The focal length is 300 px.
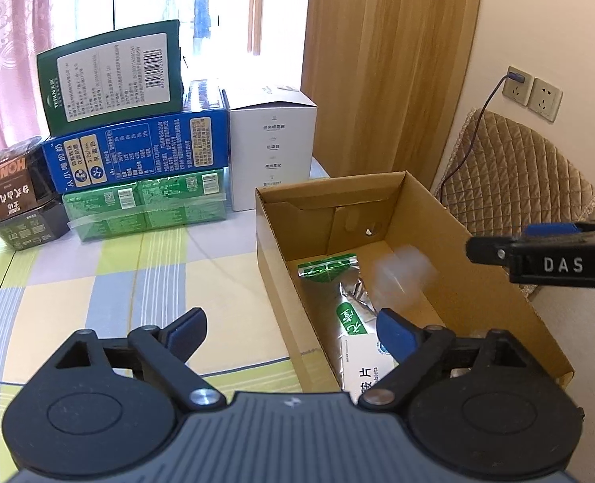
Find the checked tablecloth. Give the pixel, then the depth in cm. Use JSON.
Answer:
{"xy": [99, 273], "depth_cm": 37.2}

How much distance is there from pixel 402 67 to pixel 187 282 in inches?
25.90

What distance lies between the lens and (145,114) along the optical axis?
0.33 m

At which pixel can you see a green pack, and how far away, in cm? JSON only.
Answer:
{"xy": [147, 205], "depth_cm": 40.4}

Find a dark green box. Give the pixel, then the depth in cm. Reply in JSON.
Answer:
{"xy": [111, 74], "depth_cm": 27.0}

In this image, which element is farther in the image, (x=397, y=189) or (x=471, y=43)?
(x=471, y=43)

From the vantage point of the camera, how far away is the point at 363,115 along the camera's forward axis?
658 mm

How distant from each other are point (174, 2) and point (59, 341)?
187.0 centimetres

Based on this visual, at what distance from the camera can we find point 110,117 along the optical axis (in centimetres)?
30.8

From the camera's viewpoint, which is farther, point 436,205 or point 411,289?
point 411,289

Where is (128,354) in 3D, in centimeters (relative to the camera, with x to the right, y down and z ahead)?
(-5.5, 3.7, 8.0)

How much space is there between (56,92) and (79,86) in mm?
38

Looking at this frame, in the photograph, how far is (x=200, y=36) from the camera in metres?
1.47

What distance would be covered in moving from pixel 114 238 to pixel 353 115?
56.9cm

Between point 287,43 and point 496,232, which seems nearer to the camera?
point 287,43

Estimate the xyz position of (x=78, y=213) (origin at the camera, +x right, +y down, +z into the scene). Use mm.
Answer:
(-338, -43, 366)

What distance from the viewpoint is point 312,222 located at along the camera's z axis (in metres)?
0.38

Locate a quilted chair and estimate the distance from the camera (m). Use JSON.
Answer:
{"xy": [517, 177], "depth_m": 0.549}

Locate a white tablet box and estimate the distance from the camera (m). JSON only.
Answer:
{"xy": [366, 372], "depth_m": 0.237}

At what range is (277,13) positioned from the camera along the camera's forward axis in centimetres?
58.3

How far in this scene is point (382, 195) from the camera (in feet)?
1.27

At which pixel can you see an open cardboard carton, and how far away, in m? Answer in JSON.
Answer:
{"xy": [330, 185], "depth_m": 0.350}

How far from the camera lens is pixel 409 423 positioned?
50 mm
